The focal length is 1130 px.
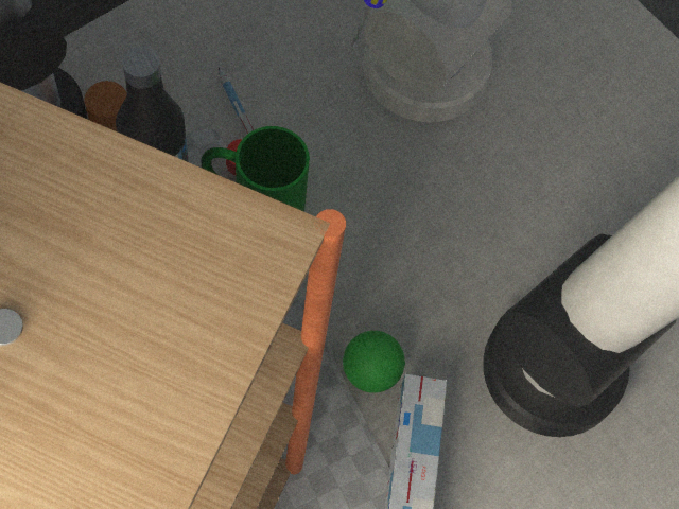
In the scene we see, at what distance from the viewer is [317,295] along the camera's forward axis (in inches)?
25.02

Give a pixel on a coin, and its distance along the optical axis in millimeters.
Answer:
(2, 327), 532 millimeters

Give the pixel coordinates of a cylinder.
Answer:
[104, 103]

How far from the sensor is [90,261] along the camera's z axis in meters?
0.55

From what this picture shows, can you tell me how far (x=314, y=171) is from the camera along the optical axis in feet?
3.76

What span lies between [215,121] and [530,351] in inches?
16.46

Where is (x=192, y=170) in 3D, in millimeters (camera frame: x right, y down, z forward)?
(-75, -43, 576)

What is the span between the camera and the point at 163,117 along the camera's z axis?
0.96 m

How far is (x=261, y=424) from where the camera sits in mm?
691

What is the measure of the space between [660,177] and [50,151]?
76.6 centimetres

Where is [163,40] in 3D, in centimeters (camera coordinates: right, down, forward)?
(-18.6, -22.6, 119.9)

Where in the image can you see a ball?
(373, 362)

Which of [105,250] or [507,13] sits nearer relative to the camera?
[105,250]

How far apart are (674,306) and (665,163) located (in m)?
0.42

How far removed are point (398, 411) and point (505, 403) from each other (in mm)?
98

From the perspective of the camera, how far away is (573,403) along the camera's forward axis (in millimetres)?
948

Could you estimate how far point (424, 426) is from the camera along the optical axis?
995 millimetres

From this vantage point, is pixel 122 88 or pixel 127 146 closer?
pixel 127 146

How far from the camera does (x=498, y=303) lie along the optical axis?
1.10 m
